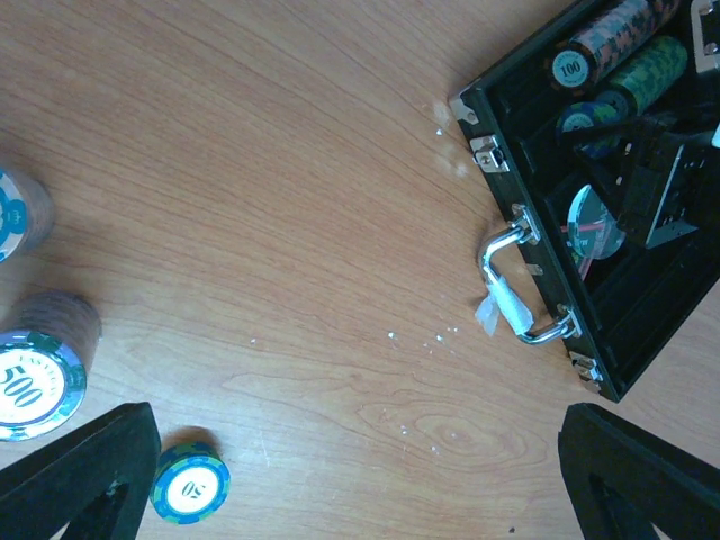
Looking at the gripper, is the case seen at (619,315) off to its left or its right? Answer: right
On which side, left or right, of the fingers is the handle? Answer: right
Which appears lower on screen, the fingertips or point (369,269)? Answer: the fingertips
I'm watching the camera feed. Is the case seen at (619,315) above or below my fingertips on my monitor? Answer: above
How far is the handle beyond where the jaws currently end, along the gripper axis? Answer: 22 centimeters
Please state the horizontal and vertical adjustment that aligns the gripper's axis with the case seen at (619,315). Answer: right 23 centimeters, down 12 centimeters
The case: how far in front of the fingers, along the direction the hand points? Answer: 26 centimeters
